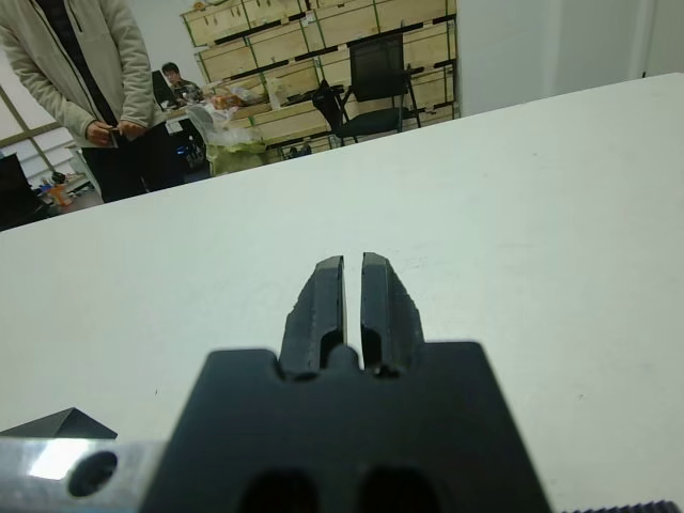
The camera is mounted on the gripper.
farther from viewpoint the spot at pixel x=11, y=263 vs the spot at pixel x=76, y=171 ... the spot at pixel x=76, y=171
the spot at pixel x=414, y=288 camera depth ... 22 cm
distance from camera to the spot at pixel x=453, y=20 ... 235 cm
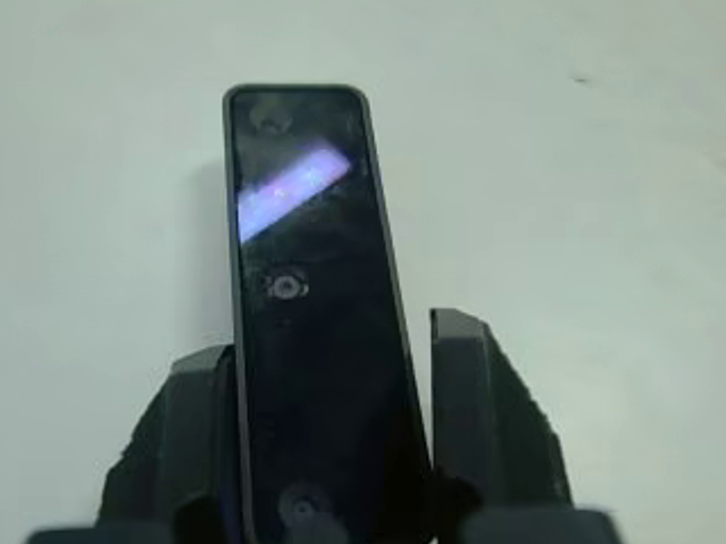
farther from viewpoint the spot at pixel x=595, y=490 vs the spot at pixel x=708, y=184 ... the spot at pixel x=708, y=184
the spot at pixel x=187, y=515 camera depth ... 7 cm
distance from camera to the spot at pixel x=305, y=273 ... 11 cm
